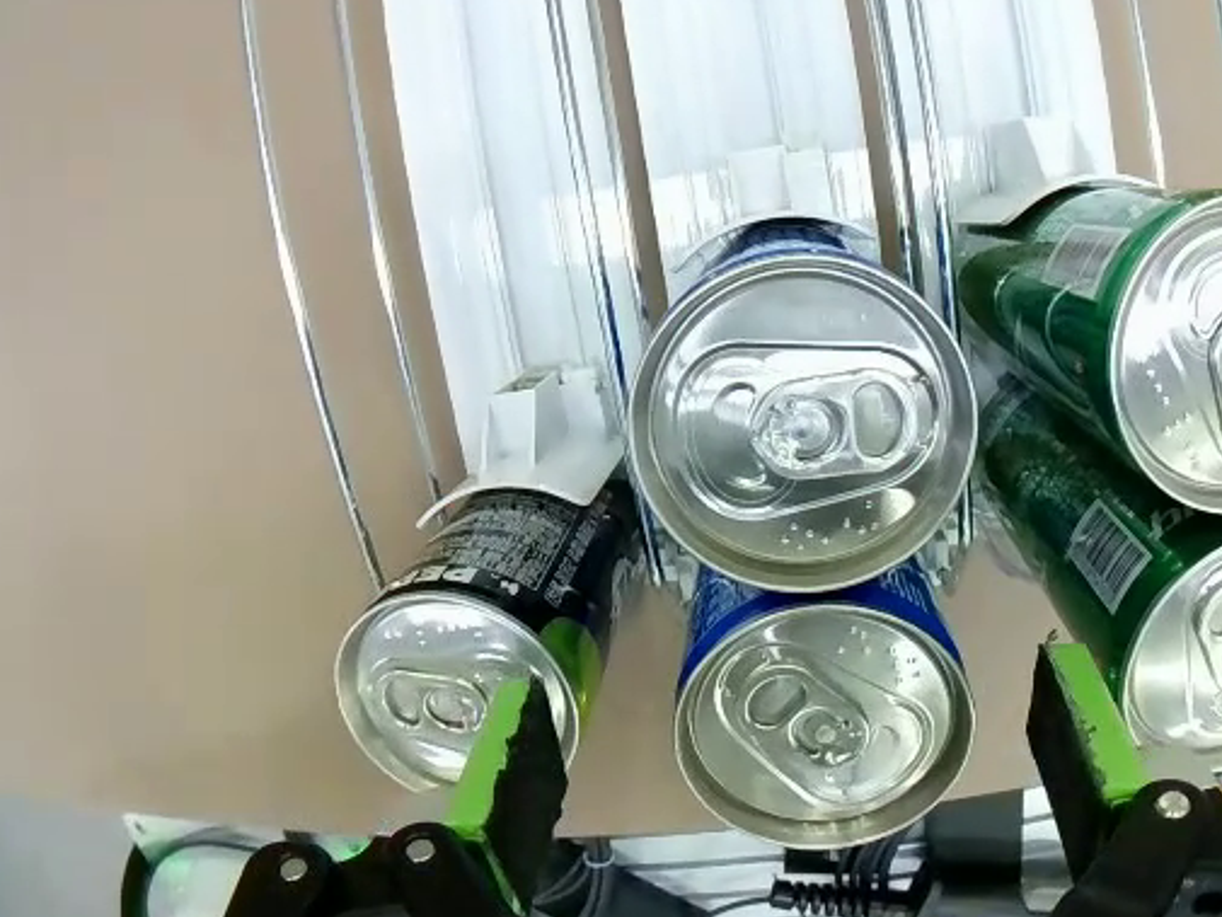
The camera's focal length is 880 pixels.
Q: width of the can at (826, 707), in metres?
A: I'd estimate 0.050m.
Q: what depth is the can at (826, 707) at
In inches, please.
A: Depth: 5.5in.
